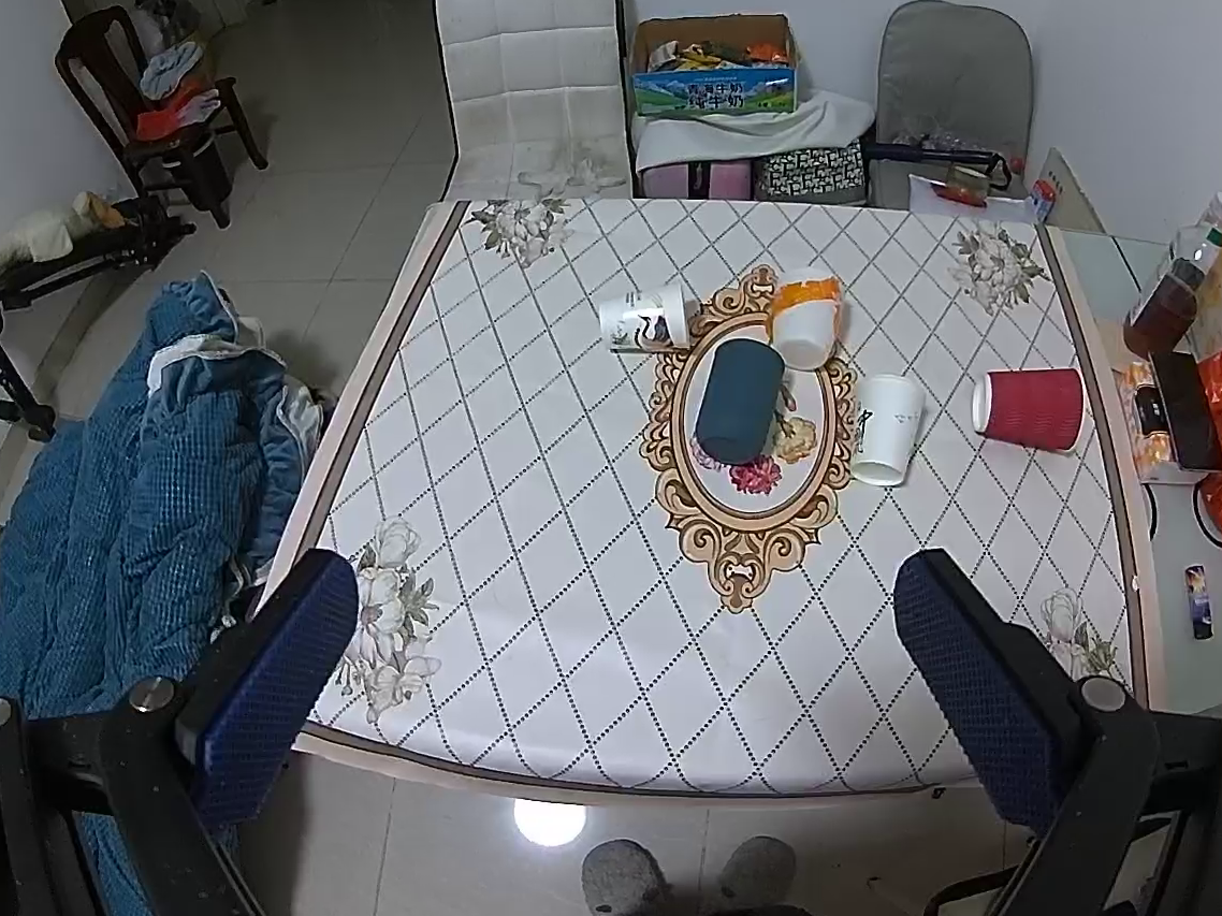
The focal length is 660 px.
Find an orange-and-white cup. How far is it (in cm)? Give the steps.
Pixel: (804, 319)
Edges: (805, 279), (809, 371)
Size in the image = sqrt((809 - 805)^2 + (371 - 279)^2) = 92 px
Actual size ≈ 9.5 cm
Depth = focal length * actual size / size in the image = 660 * 9.5 / 92 = 68.2 cm
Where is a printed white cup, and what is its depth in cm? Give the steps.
Pixel: (646, 319)
Edges: (601, 328), (694, 315)
Size in the image = sqrt((694 - 601)^2 + (328 - 315)^2) = 94 px
Actual size ≈ 9.8 cm
Depth = focal length * actual size / size in the image = 660 * 9.8 / 94 = 68.8 cm
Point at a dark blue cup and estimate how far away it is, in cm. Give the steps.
Pixel: (735, 402)
Edges: (722, 462), (757, 341)
Size in the image = sqrt((757 - 722)^2 + (462 - 341)^2) = 126 px
Actual size ≈ 12.2 cm
Depth = focal length * actual size / size in the image = 660 * 12.2 / 126 = 63.9 cm
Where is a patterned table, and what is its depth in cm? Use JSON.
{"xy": [575, 598], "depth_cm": 54.7}
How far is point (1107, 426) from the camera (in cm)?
59.8
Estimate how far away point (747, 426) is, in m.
0.59
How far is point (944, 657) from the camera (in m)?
0.10
